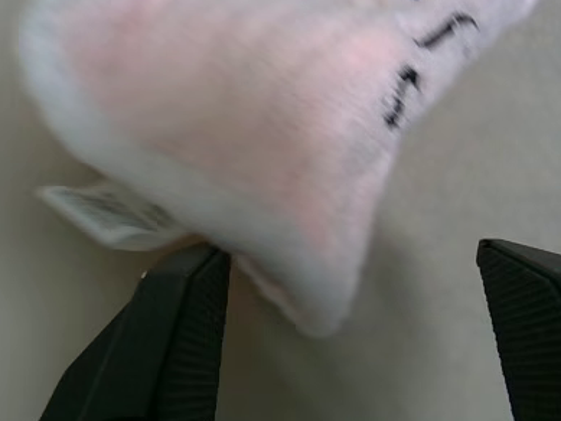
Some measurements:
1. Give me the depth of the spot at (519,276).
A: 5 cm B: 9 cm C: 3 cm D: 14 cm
B
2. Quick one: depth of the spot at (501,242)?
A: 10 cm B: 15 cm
A
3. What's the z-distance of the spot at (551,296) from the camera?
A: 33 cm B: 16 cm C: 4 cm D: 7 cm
D
